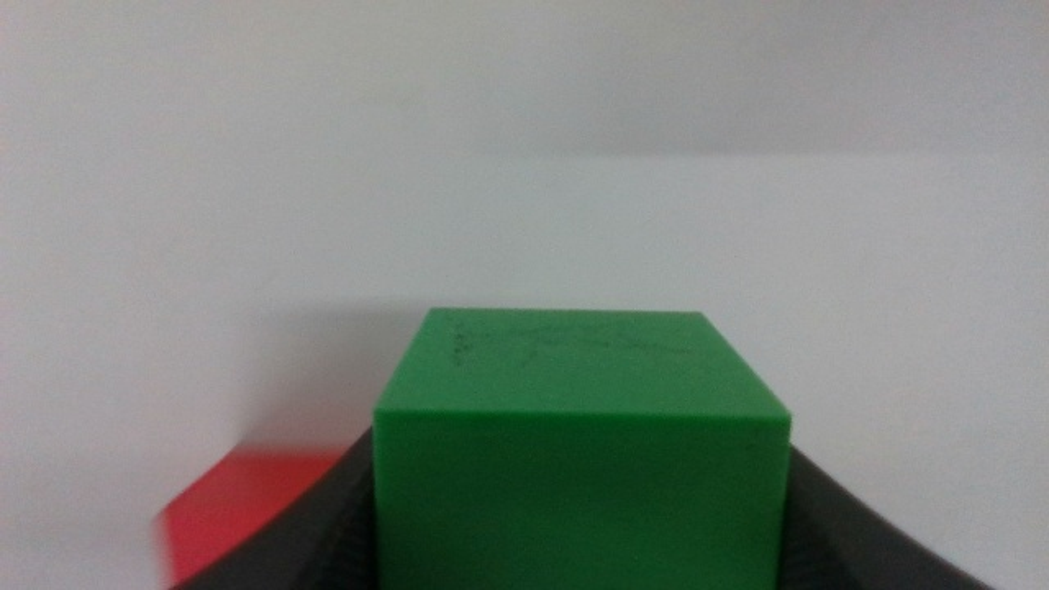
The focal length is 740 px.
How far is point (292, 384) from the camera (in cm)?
22.6
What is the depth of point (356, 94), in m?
0.215
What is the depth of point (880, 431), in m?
0.228
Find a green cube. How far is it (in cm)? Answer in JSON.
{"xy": [584, 426], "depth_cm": 9.3}
